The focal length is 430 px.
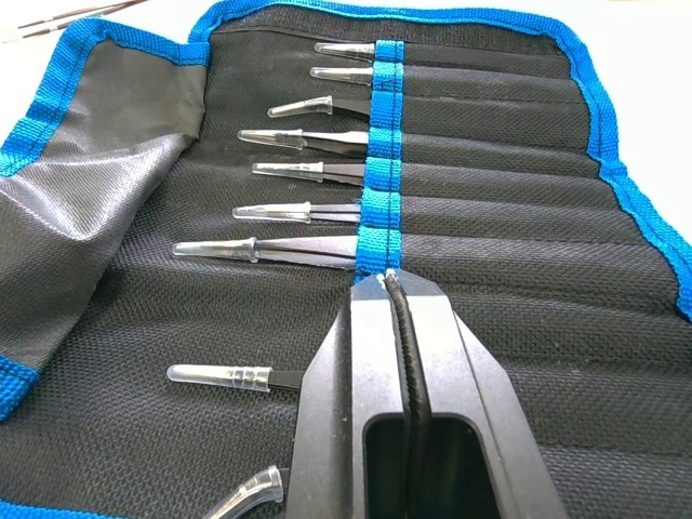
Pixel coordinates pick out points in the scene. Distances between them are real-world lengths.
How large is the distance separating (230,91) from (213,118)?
14mm

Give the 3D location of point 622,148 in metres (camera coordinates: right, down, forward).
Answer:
(0.102, -0.040, 0.154)

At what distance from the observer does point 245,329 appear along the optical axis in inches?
4.35

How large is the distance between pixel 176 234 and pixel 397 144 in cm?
8.1

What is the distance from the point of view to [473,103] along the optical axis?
0.168 metres

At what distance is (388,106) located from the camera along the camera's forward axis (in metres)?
0.165

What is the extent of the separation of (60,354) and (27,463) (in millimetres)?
26

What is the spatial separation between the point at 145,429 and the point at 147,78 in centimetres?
14.7

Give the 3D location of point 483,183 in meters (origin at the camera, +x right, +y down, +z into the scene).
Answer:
(0.046, -0.025, 0.141)

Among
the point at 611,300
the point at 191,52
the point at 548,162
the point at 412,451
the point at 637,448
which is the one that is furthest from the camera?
the point at 191,52

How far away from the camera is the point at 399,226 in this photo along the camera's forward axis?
0.417 feet

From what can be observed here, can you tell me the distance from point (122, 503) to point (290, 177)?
0.104 metres

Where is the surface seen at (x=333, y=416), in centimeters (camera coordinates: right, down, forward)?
(-0.2, 2.3, 6.1)

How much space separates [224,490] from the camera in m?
0.085

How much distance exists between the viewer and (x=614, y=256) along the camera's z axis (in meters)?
0.116

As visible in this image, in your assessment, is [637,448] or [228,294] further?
[228,294]

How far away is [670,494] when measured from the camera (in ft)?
0.266

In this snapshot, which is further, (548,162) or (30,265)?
(548,162)

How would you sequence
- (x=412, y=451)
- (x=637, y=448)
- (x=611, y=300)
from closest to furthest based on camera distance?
(x=412, y=451), (x=637, y=448), (x=611, y=300)

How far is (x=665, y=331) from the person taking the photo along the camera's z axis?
10.2cm

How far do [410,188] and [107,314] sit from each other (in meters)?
0.097

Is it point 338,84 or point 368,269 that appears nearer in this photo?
point 368,269

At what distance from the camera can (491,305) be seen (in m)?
0.108
